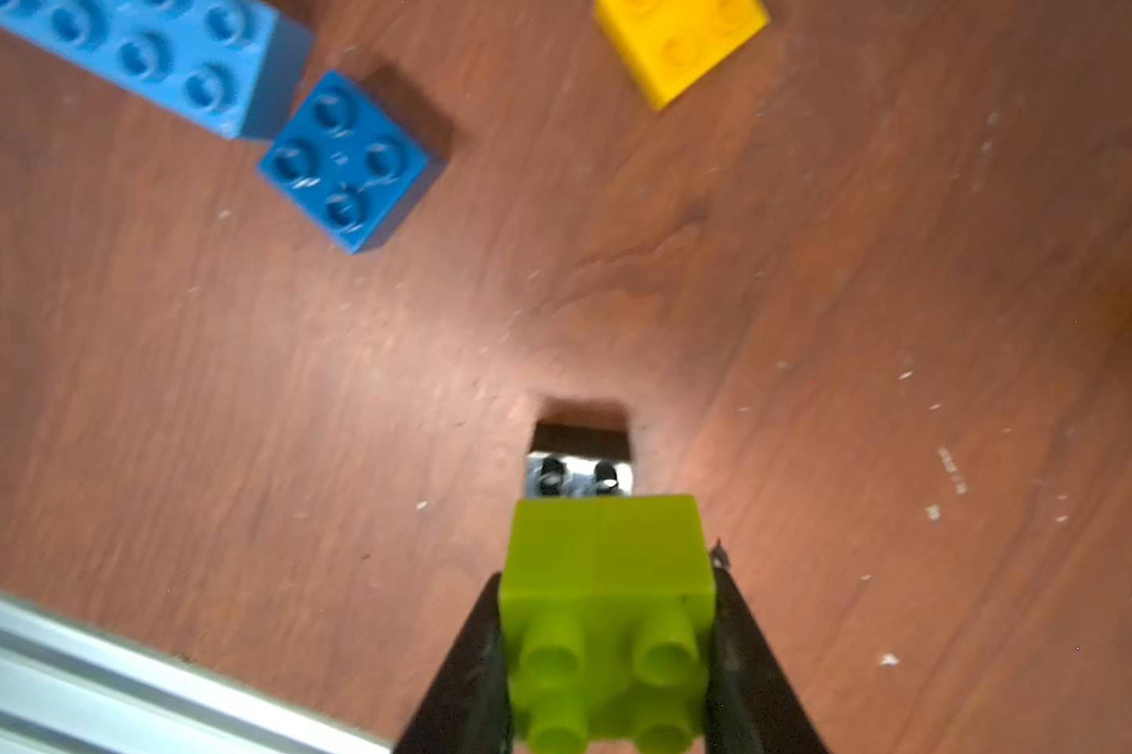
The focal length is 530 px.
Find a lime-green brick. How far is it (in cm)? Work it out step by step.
Position in the image: (606, 584)
Opposite edges: (503, 632), (712, 626)
Apparent span = √((712 − 503)² + (632 − 626)²) = 209 px
True span ≈ 3.0 cm
Depth = focal length × true span ÷ apparent span = 530 × 3.0 ÷ 209 = 7.6 cm
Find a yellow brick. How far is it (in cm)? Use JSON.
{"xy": [679, 9], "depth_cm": 13.1}
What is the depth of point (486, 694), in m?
0.071
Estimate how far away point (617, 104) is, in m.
0.152
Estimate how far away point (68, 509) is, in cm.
16.7
